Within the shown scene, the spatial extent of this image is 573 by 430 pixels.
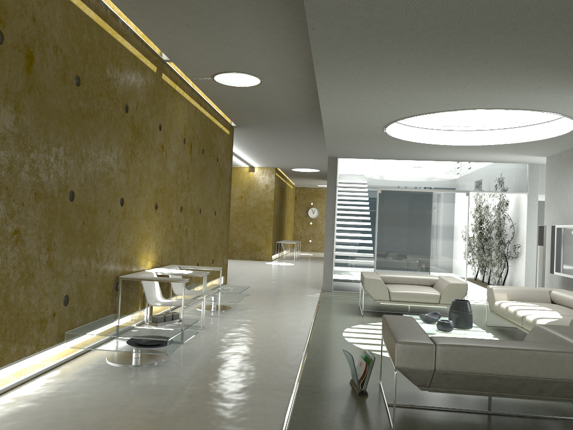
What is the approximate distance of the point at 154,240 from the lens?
6267mm

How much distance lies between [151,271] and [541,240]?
6.33 meters

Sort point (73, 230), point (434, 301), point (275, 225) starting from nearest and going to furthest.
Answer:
point (73, 230)
point (434, 301)
point (275, 225)

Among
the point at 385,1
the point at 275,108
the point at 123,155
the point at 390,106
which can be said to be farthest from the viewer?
the point at 275,108

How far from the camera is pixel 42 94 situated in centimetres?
381

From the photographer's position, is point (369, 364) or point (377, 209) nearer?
point (369, 364)

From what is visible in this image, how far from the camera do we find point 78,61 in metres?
4.30

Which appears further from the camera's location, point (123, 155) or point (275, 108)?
point (275, 108)

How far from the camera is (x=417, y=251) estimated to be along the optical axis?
9.81 meters

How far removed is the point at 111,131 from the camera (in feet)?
16.3

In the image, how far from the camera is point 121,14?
16.7ft

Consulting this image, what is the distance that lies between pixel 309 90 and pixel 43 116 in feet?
14.2

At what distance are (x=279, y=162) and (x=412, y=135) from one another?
27.8 feet

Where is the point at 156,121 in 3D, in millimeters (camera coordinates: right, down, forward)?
(-1614, -1163, 6156)

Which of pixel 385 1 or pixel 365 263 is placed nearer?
pixel 385 1

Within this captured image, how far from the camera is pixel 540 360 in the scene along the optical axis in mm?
3041

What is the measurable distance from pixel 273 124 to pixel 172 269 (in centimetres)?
455

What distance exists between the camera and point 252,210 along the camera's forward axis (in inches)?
687

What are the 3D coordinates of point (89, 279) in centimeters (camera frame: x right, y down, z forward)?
(-185, 60, 466)

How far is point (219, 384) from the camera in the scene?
3908 mm

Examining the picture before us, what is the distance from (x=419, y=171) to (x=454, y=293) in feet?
11.3

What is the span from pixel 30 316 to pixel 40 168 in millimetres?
1135

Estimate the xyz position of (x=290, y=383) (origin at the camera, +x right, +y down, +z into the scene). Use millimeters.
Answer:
(30, 1365, 4029)
